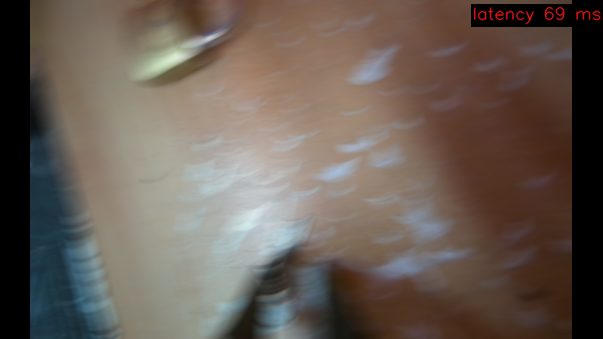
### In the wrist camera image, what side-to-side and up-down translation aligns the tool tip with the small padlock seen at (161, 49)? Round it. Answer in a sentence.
For a straight-on approach to the small padlock seen at (161, 49), shift the end effector 8 centimeters to the left and 9 centimeters up.

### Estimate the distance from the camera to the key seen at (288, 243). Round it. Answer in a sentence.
The distance from the camera to the key seen at (288, 243) comes out to 10 centimeters.

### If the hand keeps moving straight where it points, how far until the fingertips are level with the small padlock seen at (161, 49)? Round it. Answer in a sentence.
In the pointing direction, the distance still to close between the jaws and the small padlock seen at (161, 49) is 7 centimeters.

